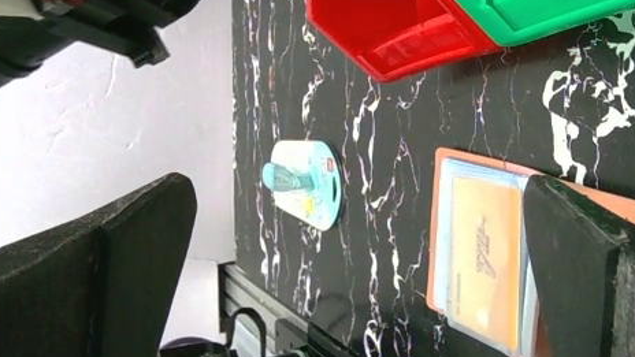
Q1. Would the hand remain short of the gold card at (487, 201) following a 4.1 cm forward move along its axis?
[A] No [B] Yes
A1. B

Q2. Which way is the gold card at (487, 201) from the gripper, left or right?
[A] left [B] right
A2. B

